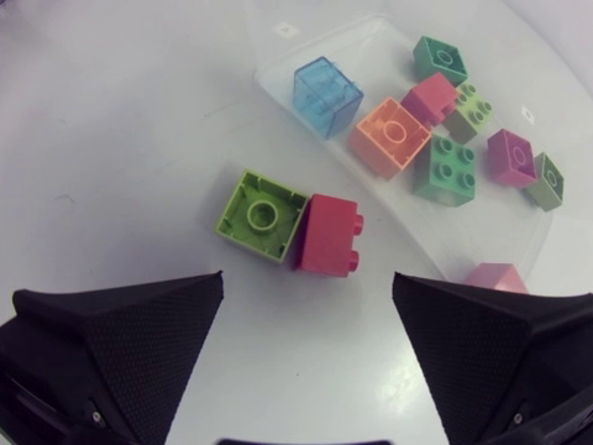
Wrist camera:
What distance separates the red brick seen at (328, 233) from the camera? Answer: I'd say 110 mm.
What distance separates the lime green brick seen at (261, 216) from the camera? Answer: I'd say 124 mm.
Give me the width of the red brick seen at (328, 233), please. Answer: Around 20 mm, I'd say.
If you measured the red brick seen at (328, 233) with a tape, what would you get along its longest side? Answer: around 31 mm
